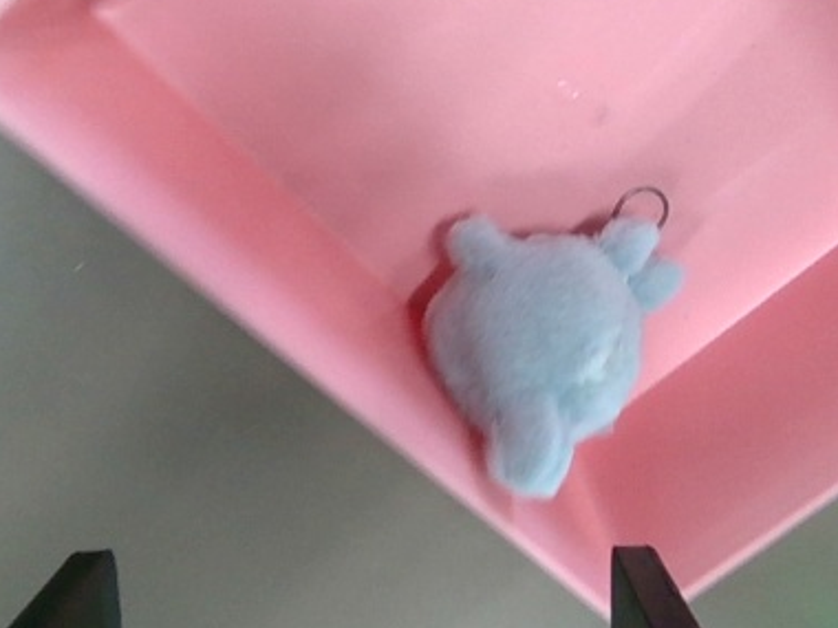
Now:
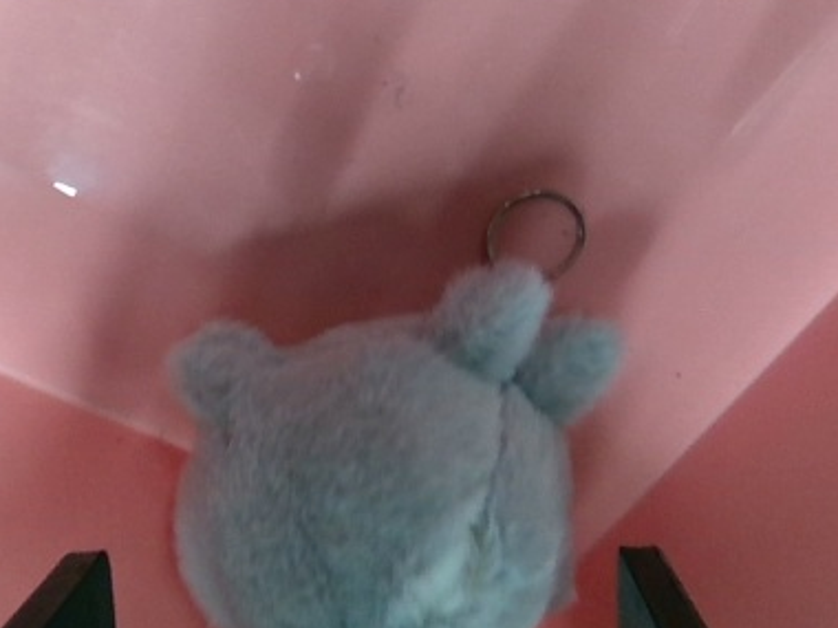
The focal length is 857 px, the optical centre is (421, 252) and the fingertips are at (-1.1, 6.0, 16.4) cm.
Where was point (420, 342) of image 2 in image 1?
[594, 247]
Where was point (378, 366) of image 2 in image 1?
[577, 253]
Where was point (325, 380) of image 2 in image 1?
[550, 254]
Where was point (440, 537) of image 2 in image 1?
[603, 340]
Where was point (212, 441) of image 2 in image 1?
[480, 276]
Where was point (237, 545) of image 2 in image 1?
[494, 328]
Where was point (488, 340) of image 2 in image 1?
[627, 254]
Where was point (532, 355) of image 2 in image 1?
[640, 271]
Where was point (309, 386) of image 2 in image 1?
[542, 256]
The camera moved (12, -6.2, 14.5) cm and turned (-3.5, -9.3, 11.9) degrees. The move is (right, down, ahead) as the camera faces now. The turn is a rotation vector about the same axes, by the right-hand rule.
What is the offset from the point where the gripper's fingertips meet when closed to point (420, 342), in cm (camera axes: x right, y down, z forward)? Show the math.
Match in image 1: (594, 247)
Lens distortion: small
With the camera's turn undone = (594, 247) rotated by (3.5, 9.3, -11.9) degrees = (734, 141)
Disparity in x = 734 − 420 = 314 px
Pixels from centre = 734 − 421 = 313 px
Depth = (focal length × move right − pixels from centre × move ahead) / disparity = (857 × 12 − 313 × 14.5) / 314 = (10284 − 4538.5) / 314 = 5745.5 / 314 = 18.3 cm
Right of the camera = (x − centre x) × depth / focal length = (420 − 421) × 18.3 / 857 = 0.0 cm
Down from the camera = (y − centre y) × depth / focal length = (342 − 252) × 18.3 / 857 = 1.9 cm
From the fingertips = (right, down, depth) − fingertips = (0.0, 1.9, 18.3) − (-1.1, 6.0, 16.4) = (1.1, -4.1, 1.9) cm
Between the fingers? no
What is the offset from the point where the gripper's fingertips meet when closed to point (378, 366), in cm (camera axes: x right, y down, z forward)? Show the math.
Match in image 1: (577, 253)
Lens distortion: small
With the camera's turn undone = (577, 253) rotated by (3.5, 9.3, -11.9) degrees = (717, 151)
Disparity in x = 717 − 378 = 339 px
Pixels from centre = 717 − 421 = 296 px
Depth = (focal length × move right − pixels from centre × move ahead) / disparity = (857 × 12 − 296 × 14.5) / 339 = (10284 − 4292) / 339 = 5992 / 339 = 17.7 cm
Right of the camera = (x − centre x) × depth / focal length = (378 − 421) × 17.7 / 857 = -0.9 cm
Down from the camera = (y − centre y) × depth / focal length = (366 − 252) × 17.7 / 857 = 2.4 cm
From the fingertips = (right, down, depth) − fingertips = (-0.9, 2.4, 17.7) − (-1.1, 6.0, 16.4) = (0.2, -3.6, 1.3) cm
Between the fingers? no
